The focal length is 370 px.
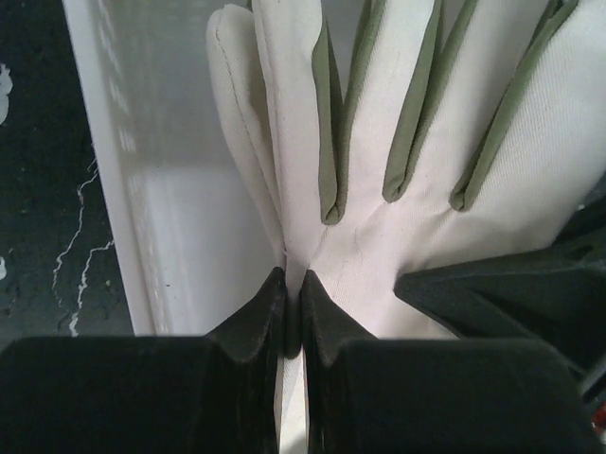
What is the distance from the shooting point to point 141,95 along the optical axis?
176mm

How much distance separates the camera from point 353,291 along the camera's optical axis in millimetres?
174

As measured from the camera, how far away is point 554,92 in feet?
0.387

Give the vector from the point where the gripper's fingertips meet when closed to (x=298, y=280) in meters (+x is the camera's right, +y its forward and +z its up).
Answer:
(0.002, -0.015, 0.001)

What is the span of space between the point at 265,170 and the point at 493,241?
102 millimetres

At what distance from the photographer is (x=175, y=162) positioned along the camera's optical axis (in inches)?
7.32

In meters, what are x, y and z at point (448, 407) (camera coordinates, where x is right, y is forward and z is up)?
(0.013, 0.030, -0.015)

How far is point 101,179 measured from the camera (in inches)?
6.92

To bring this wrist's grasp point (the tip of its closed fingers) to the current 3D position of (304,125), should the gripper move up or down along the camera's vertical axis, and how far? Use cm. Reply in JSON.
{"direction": "up", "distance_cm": 5.2}

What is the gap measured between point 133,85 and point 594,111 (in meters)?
0.184

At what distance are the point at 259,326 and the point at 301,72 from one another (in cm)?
7.5

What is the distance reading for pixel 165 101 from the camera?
180 millimetres

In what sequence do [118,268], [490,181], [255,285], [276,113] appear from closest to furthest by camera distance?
[276,113] → [490,181] → [118,268] → [255,285]

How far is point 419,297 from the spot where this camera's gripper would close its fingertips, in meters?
0.067

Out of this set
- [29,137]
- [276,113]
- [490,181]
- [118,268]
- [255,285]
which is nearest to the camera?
[276,113]

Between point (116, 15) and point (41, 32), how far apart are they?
3.2 cm

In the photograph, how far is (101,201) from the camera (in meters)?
0.177

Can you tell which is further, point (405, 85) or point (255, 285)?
point (255, 285)

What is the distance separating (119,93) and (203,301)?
0.368 ft

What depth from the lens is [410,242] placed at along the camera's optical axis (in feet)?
0.550

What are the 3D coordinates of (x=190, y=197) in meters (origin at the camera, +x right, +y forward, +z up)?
(-0.054, 0.191, 0.017)

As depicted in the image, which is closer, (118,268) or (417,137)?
(417,137)

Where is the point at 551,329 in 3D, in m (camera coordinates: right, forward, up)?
(0.099, 0.143, -0.039)

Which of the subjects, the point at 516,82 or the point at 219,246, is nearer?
the point at 516,82

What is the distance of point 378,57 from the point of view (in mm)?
123

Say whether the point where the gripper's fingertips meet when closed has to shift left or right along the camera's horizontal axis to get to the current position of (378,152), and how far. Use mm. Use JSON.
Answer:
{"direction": "right", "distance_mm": 33}
